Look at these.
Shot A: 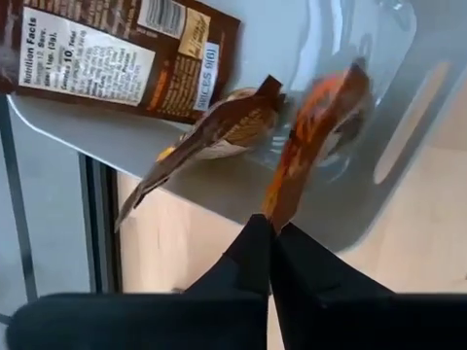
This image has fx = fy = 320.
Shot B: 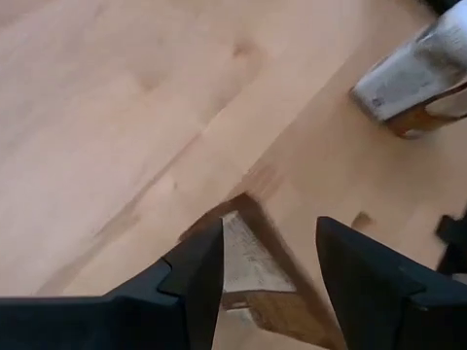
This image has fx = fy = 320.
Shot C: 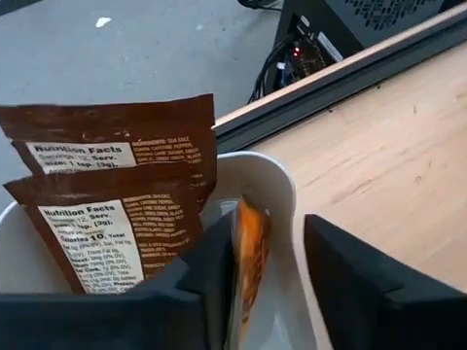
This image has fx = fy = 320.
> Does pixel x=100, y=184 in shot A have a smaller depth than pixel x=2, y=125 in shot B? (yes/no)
No.
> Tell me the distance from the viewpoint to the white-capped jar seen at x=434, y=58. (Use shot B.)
Approx. 21.1 cm.
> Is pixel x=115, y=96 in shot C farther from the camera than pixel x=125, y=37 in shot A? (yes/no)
Yes.
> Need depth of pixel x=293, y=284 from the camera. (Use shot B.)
Approx. 11.8 cm.
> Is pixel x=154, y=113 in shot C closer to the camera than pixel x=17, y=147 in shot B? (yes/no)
Yes.
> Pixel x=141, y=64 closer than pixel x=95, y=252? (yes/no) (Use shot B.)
No.
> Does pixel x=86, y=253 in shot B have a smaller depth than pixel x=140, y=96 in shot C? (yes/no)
Yes.
